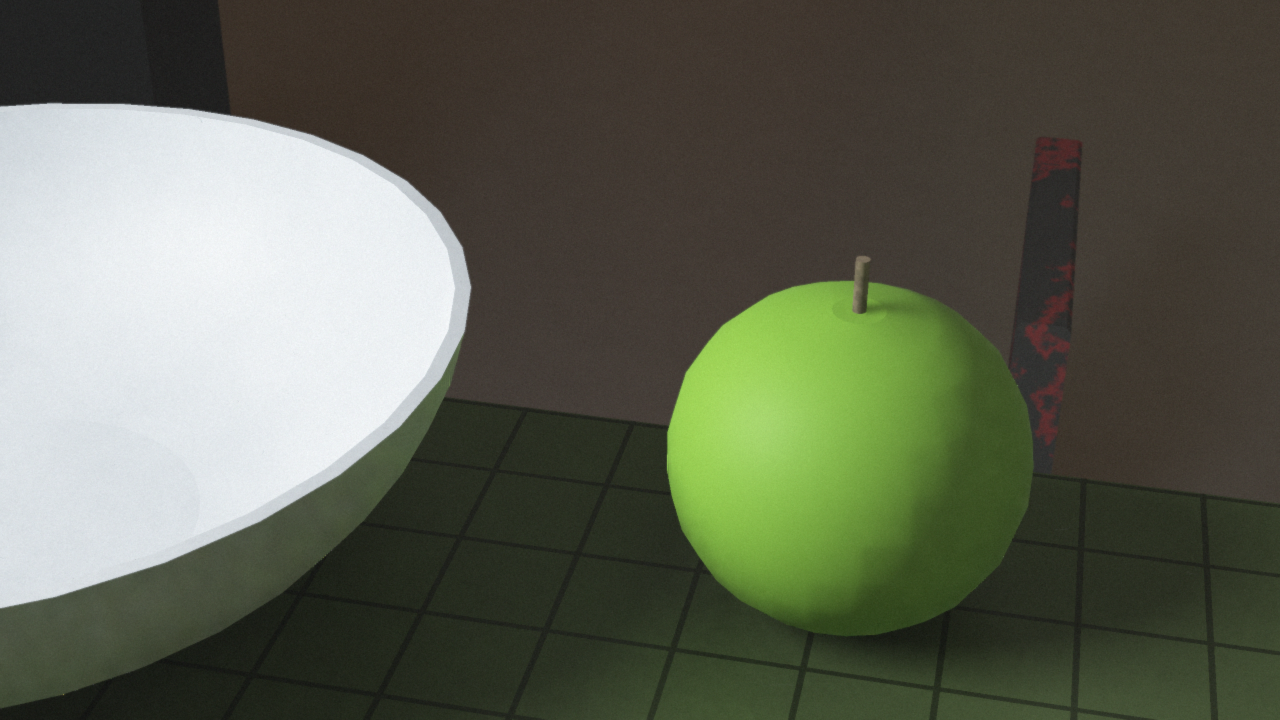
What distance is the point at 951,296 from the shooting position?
2.106 metres

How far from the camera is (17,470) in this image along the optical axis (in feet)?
1.274

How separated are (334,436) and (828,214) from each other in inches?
75.92

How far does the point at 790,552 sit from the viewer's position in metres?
0.320

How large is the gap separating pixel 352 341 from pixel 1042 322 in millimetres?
1113

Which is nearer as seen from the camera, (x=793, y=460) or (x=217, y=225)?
(x=793, y=460)

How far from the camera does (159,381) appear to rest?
41.3cm

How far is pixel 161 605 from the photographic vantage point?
288 millimetres

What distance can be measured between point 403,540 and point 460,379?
5.185ft

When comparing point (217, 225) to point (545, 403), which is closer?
point (217, 225)

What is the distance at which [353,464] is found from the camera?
0.305 m

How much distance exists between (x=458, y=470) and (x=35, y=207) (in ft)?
0.389

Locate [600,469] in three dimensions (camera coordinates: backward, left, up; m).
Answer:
(-0.397, 0.008, -0.023)

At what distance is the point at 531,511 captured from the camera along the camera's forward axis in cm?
38.4

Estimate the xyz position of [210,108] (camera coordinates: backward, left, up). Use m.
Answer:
(-1.597, 0.363, 0.213)

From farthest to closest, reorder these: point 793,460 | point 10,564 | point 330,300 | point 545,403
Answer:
point 545,403
point 330,300
point 10,564
point 793,460

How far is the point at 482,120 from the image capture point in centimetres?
250.9

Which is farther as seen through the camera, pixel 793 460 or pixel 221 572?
pixel 793 460

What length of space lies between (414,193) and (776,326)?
9.5cm

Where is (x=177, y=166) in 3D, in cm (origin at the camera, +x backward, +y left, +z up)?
(-42.6, 10.4, 4.4)

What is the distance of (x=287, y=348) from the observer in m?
0.406

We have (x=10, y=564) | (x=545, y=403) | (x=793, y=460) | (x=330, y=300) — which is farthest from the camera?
(x=545, y=403)

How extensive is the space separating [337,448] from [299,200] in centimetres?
6.6
